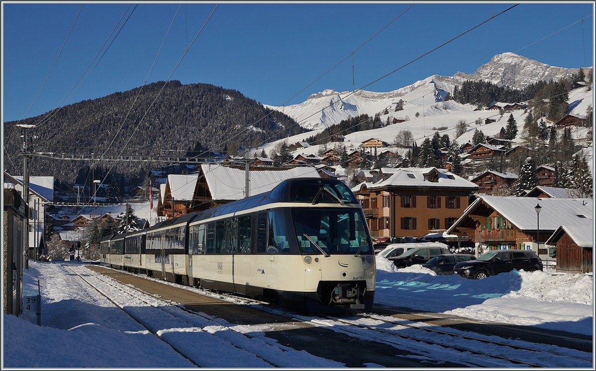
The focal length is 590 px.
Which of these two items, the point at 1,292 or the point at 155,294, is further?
the point at 155,294

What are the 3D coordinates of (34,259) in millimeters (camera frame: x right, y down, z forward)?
(-32686, 9149, 73062)

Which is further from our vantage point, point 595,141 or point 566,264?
point 566,264

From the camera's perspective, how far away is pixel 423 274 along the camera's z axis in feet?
84.5

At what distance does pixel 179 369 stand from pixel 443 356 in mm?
4127

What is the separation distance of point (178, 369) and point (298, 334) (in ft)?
13.7

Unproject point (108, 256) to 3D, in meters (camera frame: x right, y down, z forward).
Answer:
(-20.85, 7.84, 64.81)

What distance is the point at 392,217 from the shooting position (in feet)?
229

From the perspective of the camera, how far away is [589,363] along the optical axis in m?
8.64

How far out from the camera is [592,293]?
1794 cm

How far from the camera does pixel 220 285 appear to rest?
2038 centimetres

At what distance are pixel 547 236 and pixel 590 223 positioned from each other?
3.63 meters

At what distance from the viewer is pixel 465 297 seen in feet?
64.3

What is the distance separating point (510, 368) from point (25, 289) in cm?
2097

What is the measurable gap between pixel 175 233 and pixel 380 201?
46.7 meters

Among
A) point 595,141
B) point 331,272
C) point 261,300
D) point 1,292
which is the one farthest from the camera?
point 261,300

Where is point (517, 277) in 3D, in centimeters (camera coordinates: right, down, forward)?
(793, 333, 2130)

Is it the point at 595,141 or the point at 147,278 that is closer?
the point at 595,141

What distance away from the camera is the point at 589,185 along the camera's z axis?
73.5m

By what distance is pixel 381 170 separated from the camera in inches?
3113

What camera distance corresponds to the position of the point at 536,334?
1161 cm

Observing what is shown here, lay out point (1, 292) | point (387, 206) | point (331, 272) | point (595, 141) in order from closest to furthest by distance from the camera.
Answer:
point (1, 292), point (595, 141), point (331, 272), point (387, 206)

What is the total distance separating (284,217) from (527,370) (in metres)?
7.84
